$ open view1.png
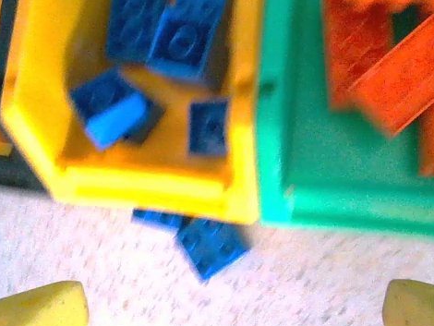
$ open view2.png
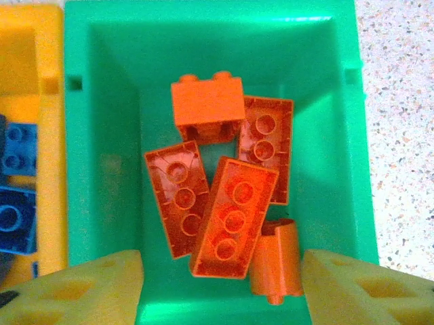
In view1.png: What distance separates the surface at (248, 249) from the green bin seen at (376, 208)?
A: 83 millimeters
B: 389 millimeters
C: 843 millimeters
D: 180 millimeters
A
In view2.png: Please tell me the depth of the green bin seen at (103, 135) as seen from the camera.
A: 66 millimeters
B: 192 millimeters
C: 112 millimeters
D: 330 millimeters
C
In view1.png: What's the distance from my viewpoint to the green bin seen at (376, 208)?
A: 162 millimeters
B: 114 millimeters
A
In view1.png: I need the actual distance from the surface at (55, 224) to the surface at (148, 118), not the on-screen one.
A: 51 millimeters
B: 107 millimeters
B
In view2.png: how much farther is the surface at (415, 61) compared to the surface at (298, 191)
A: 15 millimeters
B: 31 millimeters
B
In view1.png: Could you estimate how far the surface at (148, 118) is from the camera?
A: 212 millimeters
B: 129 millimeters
A
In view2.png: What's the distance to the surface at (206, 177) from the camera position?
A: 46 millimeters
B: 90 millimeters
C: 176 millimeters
C
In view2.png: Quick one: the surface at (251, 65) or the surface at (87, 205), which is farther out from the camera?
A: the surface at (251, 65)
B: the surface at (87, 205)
A
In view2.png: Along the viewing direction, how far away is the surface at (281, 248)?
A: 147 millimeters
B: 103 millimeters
A
